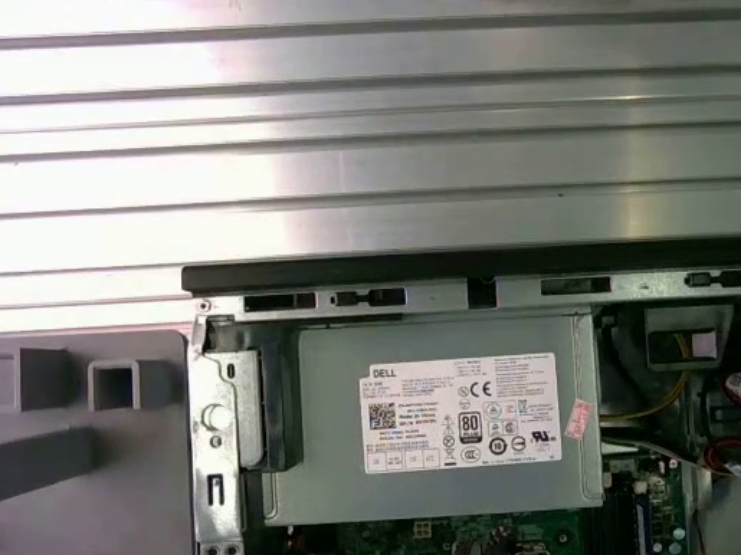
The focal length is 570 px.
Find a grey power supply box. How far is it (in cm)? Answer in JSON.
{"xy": [435, 417], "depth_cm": 22.4}
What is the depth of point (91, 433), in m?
0.37
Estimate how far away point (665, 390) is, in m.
0.38
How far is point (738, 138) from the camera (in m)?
0.39
